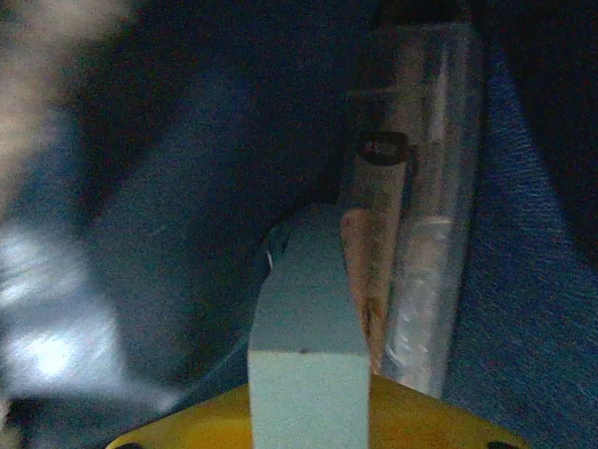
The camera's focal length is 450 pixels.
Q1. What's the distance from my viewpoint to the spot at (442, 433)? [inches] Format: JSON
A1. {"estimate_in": 2.6}

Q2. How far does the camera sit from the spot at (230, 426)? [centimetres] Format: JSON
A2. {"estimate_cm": 7.0}

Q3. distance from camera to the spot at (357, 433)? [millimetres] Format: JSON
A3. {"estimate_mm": 49}

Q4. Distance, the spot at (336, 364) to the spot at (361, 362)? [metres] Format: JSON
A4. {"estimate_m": 0.003}

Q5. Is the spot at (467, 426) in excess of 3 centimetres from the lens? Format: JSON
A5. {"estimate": true}

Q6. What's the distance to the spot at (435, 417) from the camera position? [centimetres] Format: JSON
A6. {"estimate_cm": 6.9}

